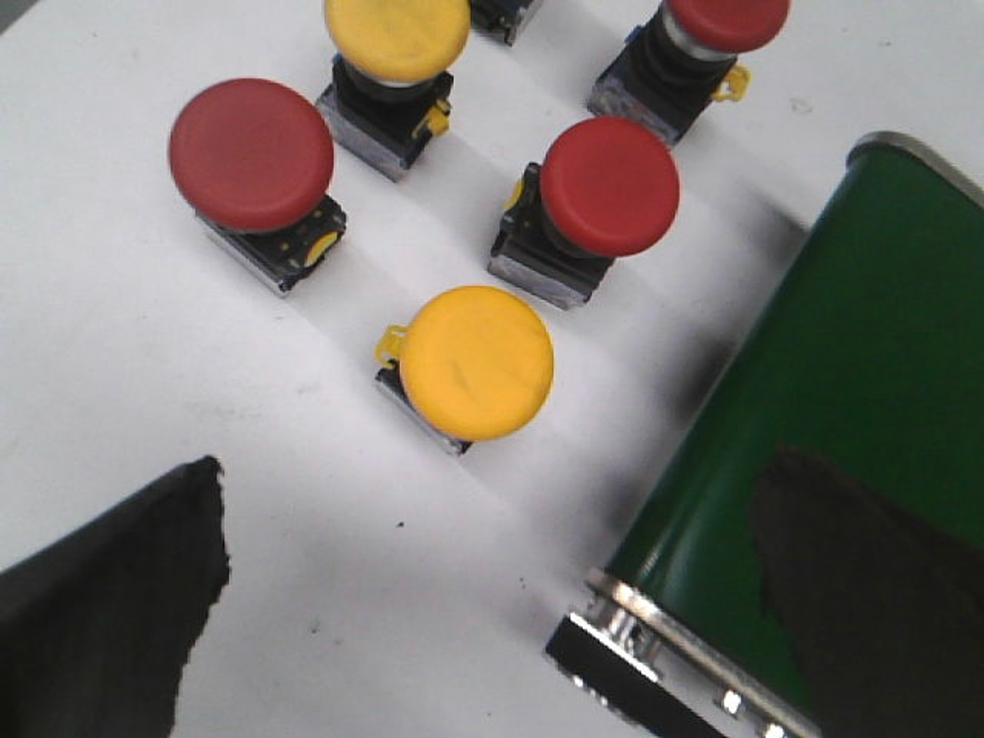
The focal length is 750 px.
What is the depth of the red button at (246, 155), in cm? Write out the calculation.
True size ~ 3.8 cm
Edges: (169, 155), (332, 155)
Apparent size = 332 - 169 = 163 px
Distance = focal length * true size / apparent size = 750 * 3.8 / 163 = 17.5 cm
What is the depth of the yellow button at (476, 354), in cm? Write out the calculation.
True size ~ 3.8 cm
Edges: (476, 286), (476, 440)
Apparent size = 440 - 286 = 154 px
Distance = focal length * true size / apparent size = 750 * 3.8 / 154 = 18.5 cm
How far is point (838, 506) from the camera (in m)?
0.086
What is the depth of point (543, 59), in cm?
28.3
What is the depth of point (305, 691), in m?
0.229
